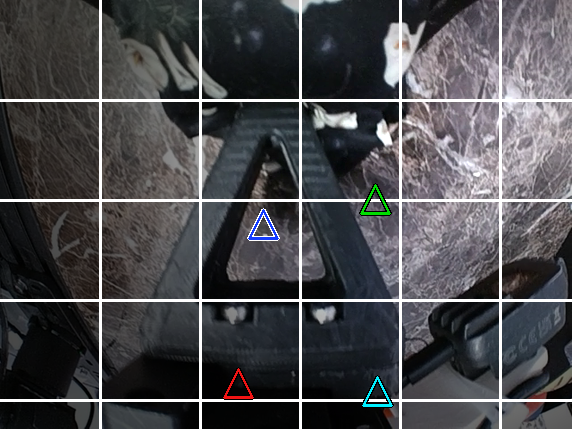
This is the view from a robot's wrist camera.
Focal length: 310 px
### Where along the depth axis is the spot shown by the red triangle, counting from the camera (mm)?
Around 61 mm.

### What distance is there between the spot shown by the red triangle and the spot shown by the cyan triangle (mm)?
Around 32 mm.

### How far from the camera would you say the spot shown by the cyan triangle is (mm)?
Around 62 mm.

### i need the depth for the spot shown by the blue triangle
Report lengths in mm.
Around 153 mm.

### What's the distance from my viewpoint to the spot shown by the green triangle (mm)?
Around 143 mm.

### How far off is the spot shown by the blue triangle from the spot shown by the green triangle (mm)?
Around 57 mm.

